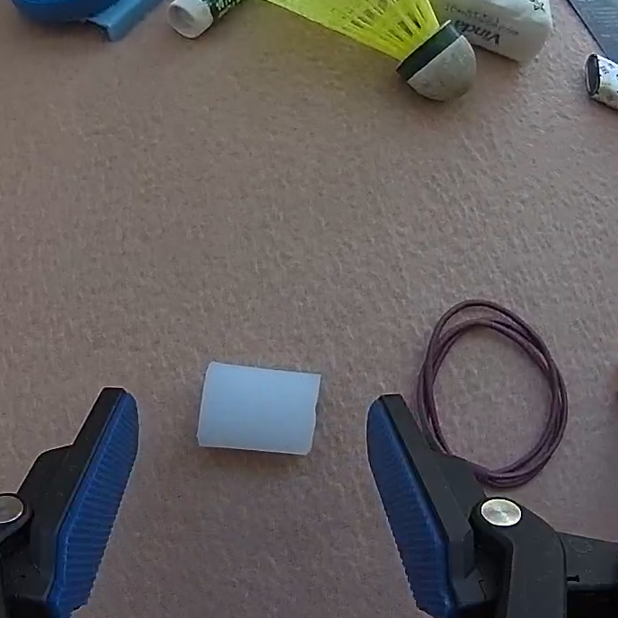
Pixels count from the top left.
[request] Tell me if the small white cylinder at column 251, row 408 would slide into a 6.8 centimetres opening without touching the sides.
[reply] Yep
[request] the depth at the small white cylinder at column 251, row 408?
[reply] It's about 133 millimetres away.
